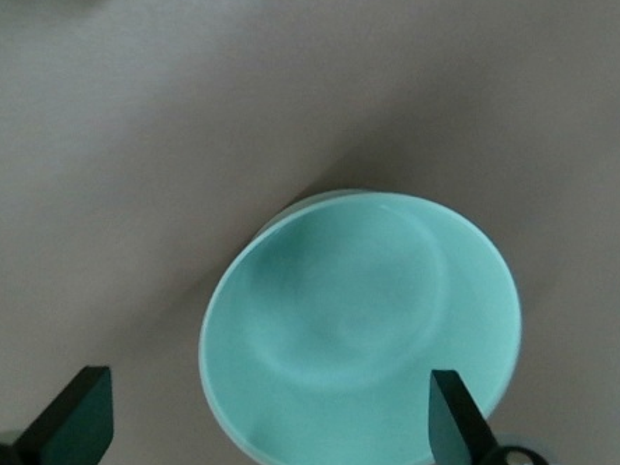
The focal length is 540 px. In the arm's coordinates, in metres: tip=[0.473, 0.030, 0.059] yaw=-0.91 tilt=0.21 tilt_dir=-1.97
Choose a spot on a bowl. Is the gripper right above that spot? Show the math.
Bowl: pixel (360, 338)
Where the gripper would land: (266, 278)
Error right in the image ≈ 0.041 m
Error up in the image ≈ -0.033 m
Image right, in the arm's axes = (cos(yaw), sin(yaw)) = (cos(-0.91), sin(-0.91)) = (0.614, -0.790)
Image up, in the arm's axes = (-sin(yaw), cos(yaw)) = (0.790, 0.614)
Move = error right * image right + error up * image up = 0.041 * (0.614, -0.790) + (-0.033) * (0.790, 0.614) = (-0.001, -0.053) m
Goal = tip + move = (0.473, 0.030) + (-0.001, -0.053) = (0.472, -0.023) m
Distance to move = sqrt((-0.001)^2 + (-0.053)^2) = 0.053 m
Lined up (within 0.02 m)? 0.053 >= 0.02, so no
